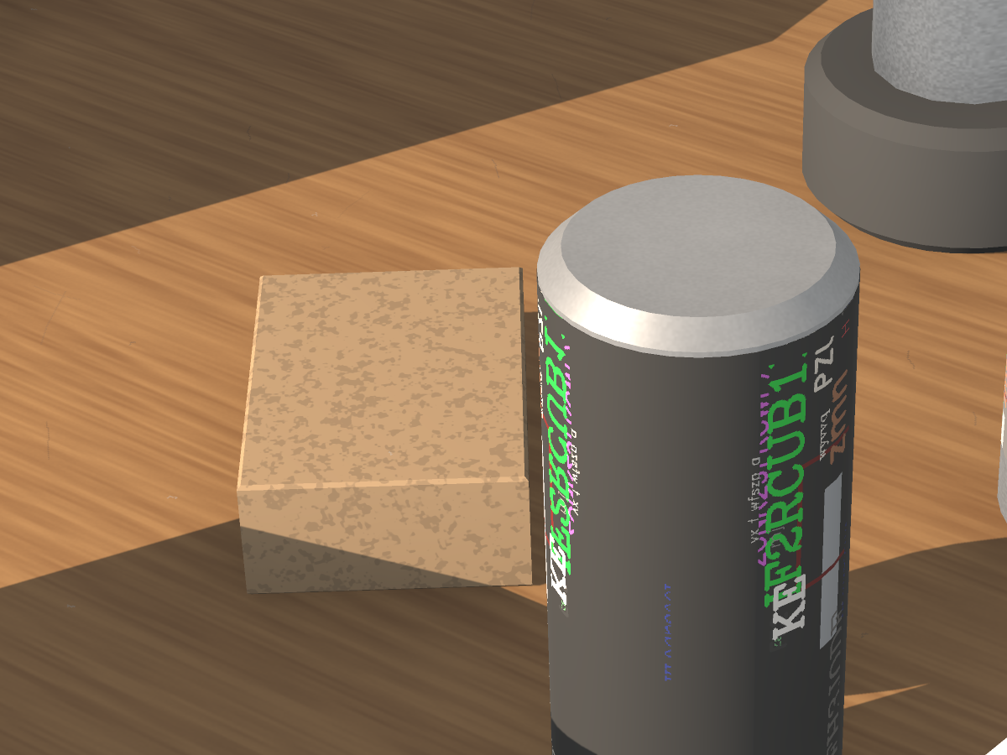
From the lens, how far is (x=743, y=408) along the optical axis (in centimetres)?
48.2

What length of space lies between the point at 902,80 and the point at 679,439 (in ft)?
0.914

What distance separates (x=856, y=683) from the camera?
1.999 ft

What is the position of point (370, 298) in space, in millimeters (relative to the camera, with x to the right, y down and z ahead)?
(-30, -18, 684)

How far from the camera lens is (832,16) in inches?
33.62

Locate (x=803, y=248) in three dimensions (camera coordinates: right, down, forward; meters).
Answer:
(0.049, -0.021, 0.493)

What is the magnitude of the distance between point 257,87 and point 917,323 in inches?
8.27

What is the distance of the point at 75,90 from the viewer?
83.2cm

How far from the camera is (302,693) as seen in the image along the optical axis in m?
0.612

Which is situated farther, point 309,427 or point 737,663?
point 309,427

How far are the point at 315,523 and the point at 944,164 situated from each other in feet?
0.635

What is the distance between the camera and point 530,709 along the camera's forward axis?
60.6 cm

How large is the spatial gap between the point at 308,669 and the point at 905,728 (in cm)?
12.1

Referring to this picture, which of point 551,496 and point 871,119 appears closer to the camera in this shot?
point 551,496

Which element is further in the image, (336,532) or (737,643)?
(336,532)

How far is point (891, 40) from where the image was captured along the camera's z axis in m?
0.740

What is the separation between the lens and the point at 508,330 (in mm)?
671

